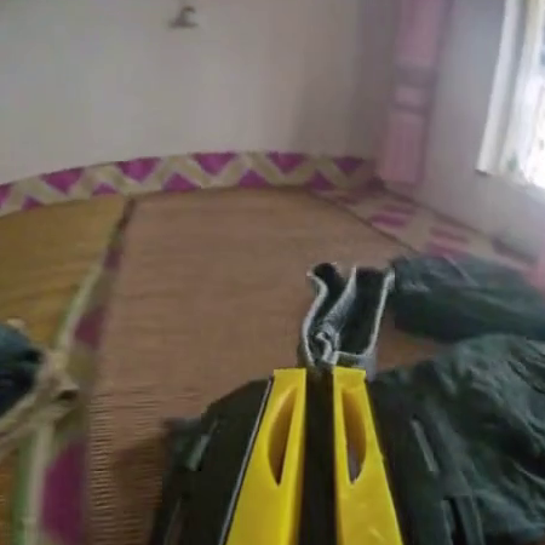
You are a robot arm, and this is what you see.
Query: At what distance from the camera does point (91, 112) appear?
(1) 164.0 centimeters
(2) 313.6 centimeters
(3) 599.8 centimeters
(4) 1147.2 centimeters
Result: (1)
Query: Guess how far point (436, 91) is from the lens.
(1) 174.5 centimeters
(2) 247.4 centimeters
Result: (1)
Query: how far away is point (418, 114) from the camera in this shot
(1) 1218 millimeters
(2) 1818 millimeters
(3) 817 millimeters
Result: (2)
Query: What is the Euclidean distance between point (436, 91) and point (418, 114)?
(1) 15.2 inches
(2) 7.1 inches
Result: (2)
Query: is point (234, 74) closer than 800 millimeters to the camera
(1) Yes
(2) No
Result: (2)
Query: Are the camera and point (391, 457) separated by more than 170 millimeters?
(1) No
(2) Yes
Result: (1)
